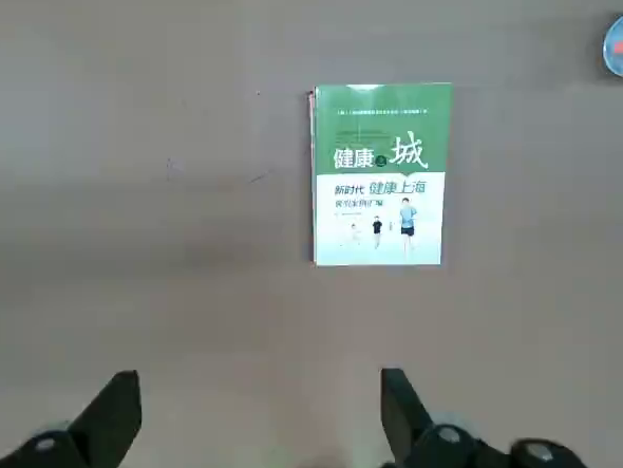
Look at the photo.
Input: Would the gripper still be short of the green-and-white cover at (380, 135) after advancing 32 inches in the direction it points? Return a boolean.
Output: false
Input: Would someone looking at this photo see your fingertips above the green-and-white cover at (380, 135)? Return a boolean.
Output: false
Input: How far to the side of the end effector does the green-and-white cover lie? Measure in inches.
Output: right by 5.1 inches
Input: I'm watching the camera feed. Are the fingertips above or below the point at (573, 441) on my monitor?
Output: above
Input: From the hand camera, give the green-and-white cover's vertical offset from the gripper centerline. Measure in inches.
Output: up by 5.1 inches
